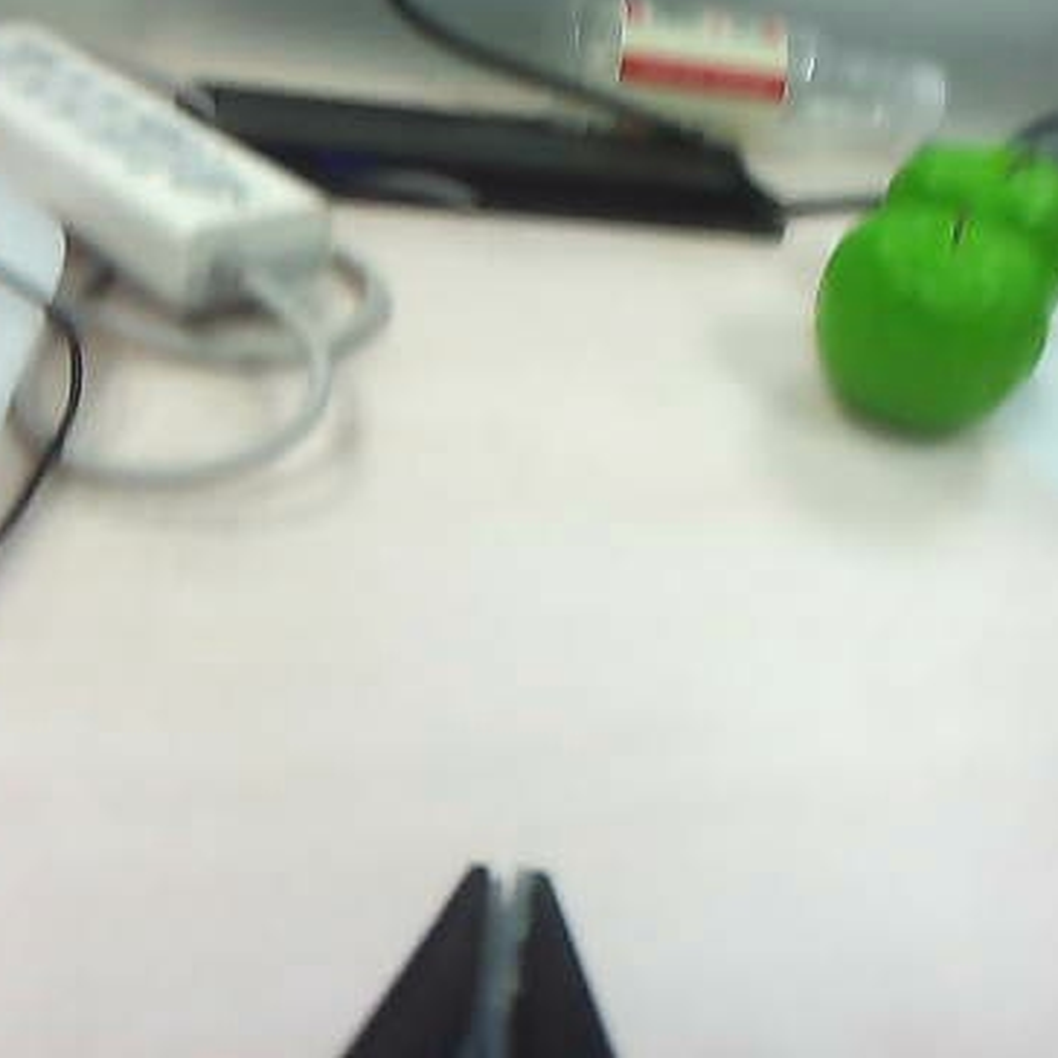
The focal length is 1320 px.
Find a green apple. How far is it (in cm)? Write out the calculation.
Pixel: (937, 300)
Opposite edges: (819, 291), (1042, 347)
Span in the image = √((1042 − 819)² + (347 − 291)²) = 230 px
Real span ≈ 7.6 cm
Depth = focal length × real span ÷ span in the image = 1320 × 7.6 ÷ 230 = 43.6 cm
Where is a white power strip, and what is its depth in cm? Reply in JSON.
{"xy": [181, 207], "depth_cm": 41.7}
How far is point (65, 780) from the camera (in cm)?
28.3
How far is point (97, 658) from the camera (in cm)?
31.3
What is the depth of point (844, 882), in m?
0.30
